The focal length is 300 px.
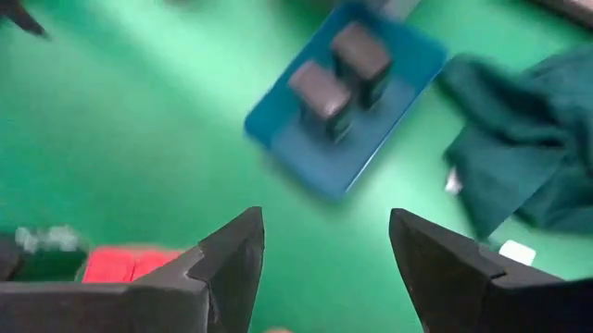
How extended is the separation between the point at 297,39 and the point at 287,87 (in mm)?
105

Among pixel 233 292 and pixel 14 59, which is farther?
pixel 14 59

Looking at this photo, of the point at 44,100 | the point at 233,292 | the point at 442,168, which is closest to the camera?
the point at 233,292

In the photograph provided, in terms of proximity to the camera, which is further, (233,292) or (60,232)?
(60,232)

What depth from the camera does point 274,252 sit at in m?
0.34

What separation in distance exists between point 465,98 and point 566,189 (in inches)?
4.94

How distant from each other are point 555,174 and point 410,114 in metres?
0.15

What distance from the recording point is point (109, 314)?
3.5 centimetres

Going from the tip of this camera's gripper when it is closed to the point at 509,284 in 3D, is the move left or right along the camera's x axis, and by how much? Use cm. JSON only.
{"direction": "right", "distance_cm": 2.8}

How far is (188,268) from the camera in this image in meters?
0.06

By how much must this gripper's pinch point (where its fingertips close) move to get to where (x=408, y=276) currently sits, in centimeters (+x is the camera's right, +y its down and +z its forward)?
(2.2, 1.5, -1.8)

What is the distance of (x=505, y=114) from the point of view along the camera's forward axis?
307 mm

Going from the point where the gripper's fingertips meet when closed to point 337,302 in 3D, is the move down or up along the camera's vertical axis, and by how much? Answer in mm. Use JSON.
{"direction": "down", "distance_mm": 124}

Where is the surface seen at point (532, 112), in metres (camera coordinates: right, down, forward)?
(0.227, -0.054, 0.290)

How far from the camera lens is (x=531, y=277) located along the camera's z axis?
0.189ft

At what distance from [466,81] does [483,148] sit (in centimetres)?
7.4

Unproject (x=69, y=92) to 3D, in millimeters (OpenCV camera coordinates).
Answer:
(-338, -110, 436)

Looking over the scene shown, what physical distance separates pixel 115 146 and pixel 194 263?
0.41m

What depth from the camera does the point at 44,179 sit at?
40.9cm

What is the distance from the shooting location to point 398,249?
0.10m

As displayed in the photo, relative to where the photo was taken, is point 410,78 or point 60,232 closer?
point 410,78

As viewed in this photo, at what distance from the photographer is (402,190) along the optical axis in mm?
328

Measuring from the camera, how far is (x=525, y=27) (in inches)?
13.58

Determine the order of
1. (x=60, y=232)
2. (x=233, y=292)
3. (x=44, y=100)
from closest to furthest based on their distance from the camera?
(x=233, y=292) → (x=60, y=232) → (x=44, y=100)

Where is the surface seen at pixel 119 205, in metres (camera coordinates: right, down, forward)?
(-0.232, 0.049, 0.381)

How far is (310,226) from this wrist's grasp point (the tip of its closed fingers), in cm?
23.2

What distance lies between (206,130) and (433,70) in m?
0.27
